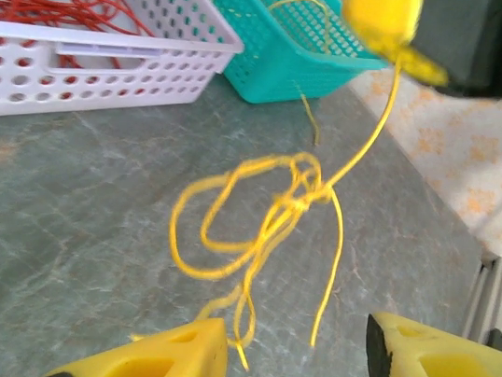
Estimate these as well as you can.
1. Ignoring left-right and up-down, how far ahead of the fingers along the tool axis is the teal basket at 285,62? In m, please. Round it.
The teal basket at 285,62 is 0.32 m ahead.
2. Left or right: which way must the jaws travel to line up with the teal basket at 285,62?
Left, I think.
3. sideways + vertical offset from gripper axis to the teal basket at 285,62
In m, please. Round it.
The gripper should go 0.02 m left and 0.04 m up.
